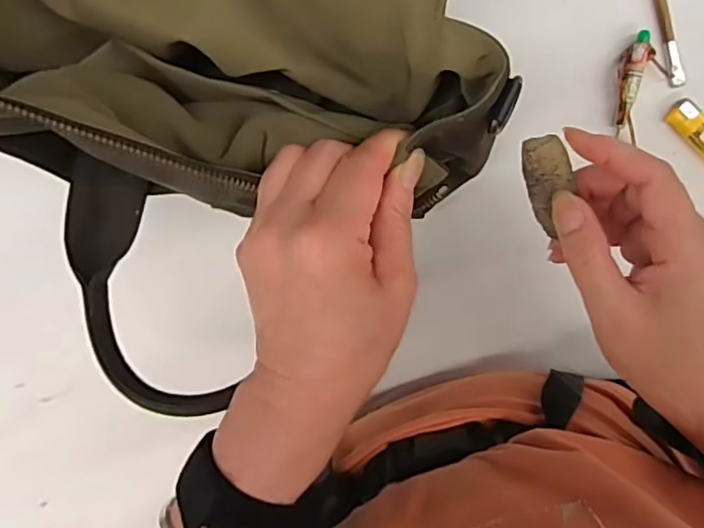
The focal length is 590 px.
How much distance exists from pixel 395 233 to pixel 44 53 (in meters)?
0.219

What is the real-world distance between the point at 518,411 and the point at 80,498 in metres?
0.339

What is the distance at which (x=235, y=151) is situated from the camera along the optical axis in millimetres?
306

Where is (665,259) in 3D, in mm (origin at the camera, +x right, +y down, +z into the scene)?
(137, -2, 236)

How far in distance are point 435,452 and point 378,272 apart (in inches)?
5.31

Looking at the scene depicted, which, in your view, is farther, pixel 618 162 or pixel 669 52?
pixel 669 52

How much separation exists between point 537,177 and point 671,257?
69 millimetres

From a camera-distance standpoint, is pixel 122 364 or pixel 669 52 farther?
pixel 669 52

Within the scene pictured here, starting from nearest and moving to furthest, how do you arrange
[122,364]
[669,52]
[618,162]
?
[618,162]
[122,364]
[669,52]

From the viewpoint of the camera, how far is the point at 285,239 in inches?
9.43

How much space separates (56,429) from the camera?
479 mm

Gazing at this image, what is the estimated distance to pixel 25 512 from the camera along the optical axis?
1.615 feet

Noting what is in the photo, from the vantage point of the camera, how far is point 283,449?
25.7cm

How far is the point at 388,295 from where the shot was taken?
0.832ft

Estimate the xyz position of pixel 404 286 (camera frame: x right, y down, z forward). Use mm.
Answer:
(25, 9, 260)

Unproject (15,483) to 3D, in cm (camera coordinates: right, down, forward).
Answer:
(-23.2, 15.3, 48.5)

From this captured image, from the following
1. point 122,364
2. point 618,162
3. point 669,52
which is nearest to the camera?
point 618,162

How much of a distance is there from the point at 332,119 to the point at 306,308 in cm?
11.4

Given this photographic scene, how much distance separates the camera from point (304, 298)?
9.57 inches

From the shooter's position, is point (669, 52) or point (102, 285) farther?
point (669, 52)

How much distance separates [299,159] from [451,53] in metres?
0.083

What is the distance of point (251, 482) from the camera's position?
261 millimetres

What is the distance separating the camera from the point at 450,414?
0.367m
